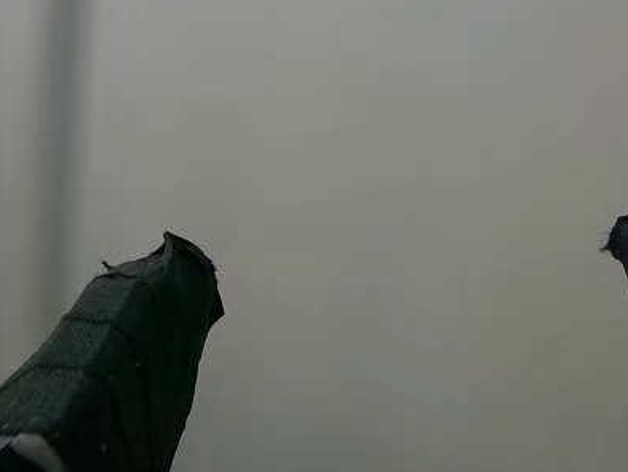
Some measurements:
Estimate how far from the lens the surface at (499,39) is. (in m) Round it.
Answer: 0.42 m
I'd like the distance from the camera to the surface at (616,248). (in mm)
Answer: 106 mm
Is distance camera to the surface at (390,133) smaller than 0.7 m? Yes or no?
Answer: Yes
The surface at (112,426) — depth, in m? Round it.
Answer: 0.07 m
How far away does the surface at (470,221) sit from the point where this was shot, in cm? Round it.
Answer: 44 cm
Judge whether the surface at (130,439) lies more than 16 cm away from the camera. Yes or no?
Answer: No
